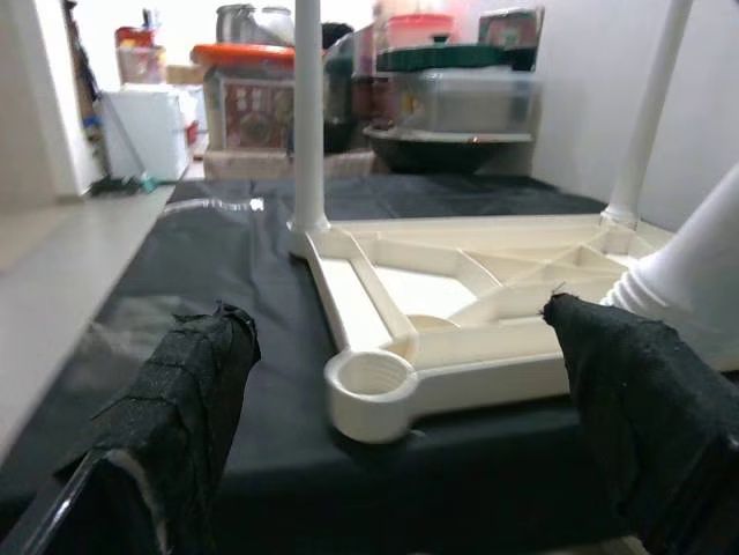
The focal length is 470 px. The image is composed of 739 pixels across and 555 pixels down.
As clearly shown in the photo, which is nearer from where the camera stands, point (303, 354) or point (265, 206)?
point (303, 354)

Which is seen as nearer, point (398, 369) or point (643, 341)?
point (643, 341)

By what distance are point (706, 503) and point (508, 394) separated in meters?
0.29

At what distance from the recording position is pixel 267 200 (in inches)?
34.17

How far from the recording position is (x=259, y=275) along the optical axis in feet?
1.82

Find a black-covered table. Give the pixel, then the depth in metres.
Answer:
[232,279], 0.541 metres

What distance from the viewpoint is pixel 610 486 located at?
8.0 cm

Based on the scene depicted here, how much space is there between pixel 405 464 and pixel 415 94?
1.02 meters

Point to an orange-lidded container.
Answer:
[248,56]

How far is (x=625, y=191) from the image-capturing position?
0.72 meters

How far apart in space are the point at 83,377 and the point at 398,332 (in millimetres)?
249

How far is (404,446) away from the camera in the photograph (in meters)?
0.30

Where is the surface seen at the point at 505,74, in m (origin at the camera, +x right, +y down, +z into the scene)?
(0.302, -0.464, 1.076)

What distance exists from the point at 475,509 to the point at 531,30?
1130 millimetres

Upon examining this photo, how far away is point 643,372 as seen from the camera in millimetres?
72

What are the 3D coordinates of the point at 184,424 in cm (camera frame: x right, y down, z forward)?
(-2.7, 2.1, 6.6)

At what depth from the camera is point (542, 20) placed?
1077mm

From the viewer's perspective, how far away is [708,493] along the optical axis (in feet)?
0.20

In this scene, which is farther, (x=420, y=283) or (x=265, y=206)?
(x=265, y=206)
